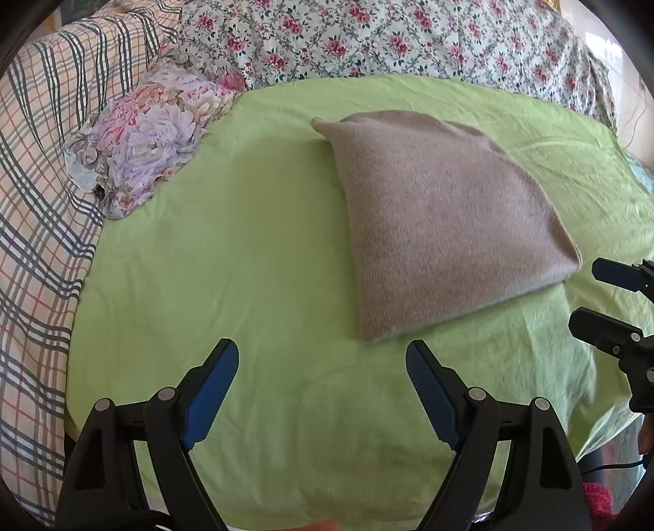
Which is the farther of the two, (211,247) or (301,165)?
(301,165)

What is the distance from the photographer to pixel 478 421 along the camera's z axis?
5.6cm

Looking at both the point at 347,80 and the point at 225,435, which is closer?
the point at 225,435

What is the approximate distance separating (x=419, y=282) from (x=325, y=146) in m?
0.28

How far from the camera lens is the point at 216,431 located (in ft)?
0.46

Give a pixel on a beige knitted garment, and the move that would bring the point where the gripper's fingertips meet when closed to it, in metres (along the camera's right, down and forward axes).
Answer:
[442,221], offset (0.090, -0.076, 0.042)

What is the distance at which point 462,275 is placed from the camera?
15.4cm

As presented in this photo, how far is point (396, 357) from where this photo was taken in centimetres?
16.0

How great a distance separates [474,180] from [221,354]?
9.43 inches

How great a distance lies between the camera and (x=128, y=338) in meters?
0.19

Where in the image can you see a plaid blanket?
(44,196)

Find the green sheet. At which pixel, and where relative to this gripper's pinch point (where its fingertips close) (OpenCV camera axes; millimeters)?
(245, 262), offset (-71, -48, 95)

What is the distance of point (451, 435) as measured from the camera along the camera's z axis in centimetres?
6.1

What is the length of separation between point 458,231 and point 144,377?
0.931ft

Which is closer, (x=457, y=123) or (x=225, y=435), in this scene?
(x=225, y=435)

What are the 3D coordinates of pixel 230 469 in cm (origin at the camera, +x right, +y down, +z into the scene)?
(-6.2, 13.0, 12.5)

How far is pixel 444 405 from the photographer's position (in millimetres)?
71

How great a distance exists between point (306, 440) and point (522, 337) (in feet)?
0.58

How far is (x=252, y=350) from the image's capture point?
17.5cm

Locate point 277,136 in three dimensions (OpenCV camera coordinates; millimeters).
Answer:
(-76, -237, 378)

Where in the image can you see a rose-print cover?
(368, 41)

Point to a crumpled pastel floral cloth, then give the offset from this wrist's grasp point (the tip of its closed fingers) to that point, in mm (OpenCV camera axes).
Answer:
(151, 135), offset (-323, -300, 209)
